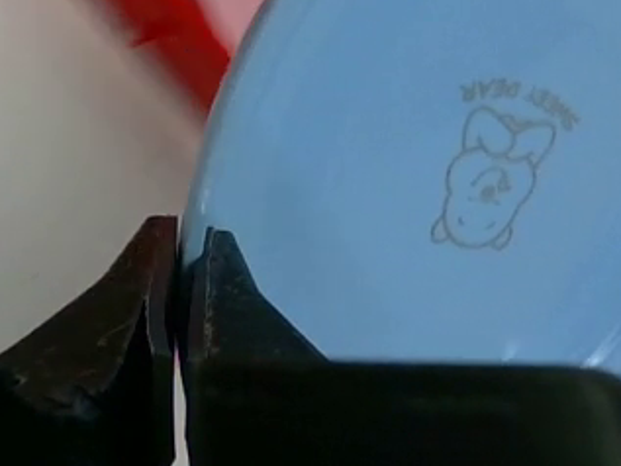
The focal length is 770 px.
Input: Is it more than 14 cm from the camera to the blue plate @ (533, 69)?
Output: yes
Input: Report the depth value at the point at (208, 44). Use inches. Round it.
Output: 15 in
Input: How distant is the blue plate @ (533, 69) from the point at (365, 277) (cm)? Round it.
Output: 6 cm
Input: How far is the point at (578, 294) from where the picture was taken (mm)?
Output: 235 mm
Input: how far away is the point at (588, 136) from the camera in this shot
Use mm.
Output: 208 mm
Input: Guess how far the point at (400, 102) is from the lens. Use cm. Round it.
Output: 17 cm
